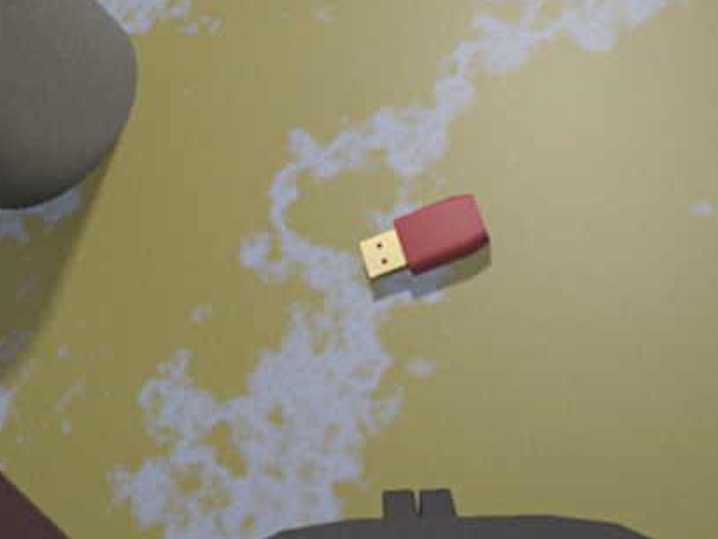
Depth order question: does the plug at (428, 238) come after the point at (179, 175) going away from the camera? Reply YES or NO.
NO
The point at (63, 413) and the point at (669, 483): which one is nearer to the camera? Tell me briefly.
Going with the point at (669, 483).
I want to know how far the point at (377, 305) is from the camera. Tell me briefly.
Around 20.9cm.
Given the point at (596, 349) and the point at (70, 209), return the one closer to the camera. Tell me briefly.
The point at (596, 349) is nearer the lens.
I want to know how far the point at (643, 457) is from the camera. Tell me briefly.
Depth: 17.5cm.
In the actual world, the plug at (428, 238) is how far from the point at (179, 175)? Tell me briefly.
Around 9.9cm, point to point.
